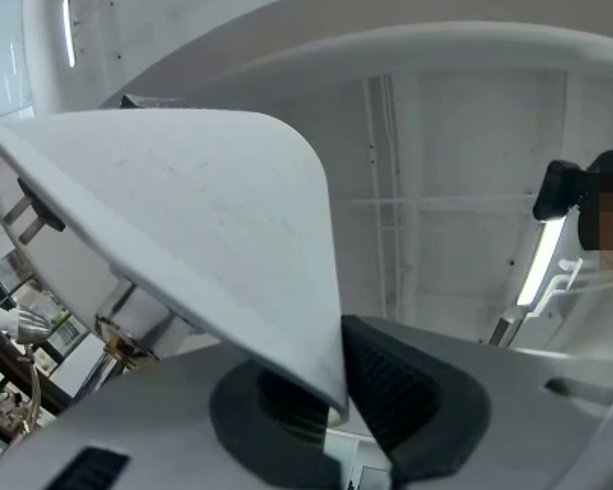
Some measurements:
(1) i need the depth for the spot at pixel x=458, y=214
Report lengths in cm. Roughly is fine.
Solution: Somewhere near 206 centimetres.
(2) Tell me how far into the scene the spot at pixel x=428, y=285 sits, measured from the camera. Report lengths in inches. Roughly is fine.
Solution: Looks like 108 inches.
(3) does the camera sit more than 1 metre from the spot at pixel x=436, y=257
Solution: yes
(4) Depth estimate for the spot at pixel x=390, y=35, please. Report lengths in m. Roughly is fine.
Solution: Depth: 0.60 metres.
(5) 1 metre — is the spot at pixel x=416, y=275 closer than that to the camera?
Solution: no
